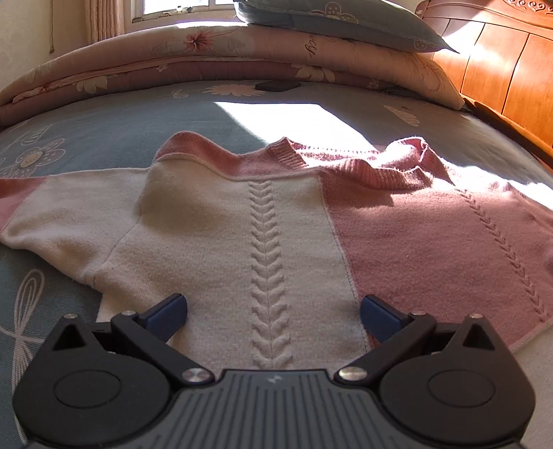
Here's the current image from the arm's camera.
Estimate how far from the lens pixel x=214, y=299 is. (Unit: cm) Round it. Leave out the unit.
15
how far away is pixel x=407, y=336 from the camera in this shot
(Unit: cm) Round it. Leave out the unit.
7
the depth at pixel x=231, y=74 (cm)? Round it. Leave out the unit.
70
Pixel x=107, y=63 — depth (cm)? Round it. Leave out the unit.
62
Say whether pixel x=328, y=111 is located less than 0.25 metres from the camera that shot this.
No
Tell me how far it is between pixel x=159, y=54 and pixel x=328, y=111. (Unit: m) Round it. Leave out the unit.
0.57
